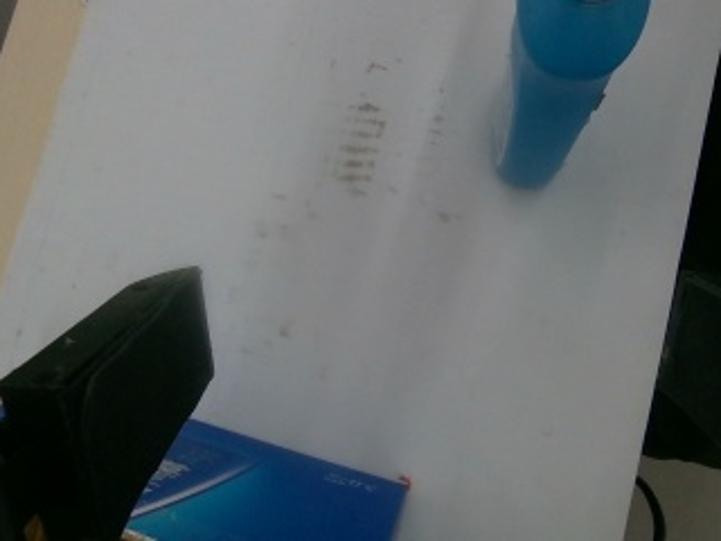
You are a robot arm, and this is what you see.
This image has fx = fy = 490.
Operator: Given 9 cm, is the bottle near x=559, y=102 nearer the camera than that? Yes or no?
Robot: No
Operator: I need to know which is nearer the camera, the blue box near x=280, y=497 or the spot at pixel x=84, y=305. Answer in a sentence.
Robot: Comparing how far the blue box near x=280, y=497 and the spot at pixel x=84, y=305 are from the camera, the nearer is the blue box near x=280, y=497.
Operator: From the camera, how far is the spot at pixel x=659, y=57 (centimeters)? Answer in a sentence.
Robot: Seen from the camera, the spot at pixel x=659, y=57 lies at a depth of 33.8 cm.
